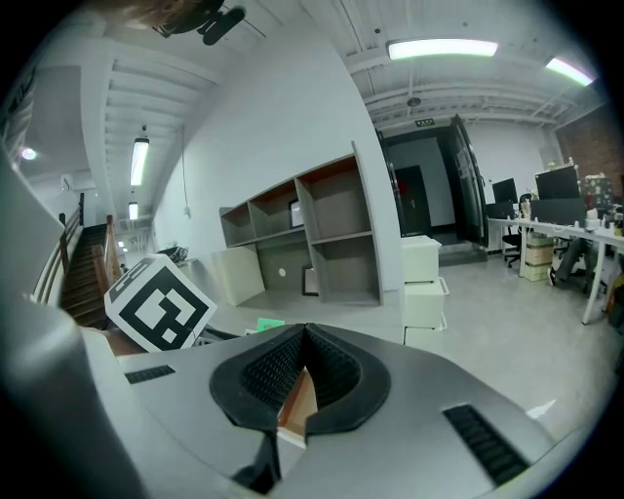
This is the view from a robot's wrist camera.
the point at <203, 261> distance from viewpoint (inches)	54.1
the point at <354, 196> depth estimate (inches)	23.0
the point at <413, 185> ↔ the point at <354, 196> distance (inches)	154.9
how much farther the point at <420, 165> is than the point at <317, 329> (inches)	102.4
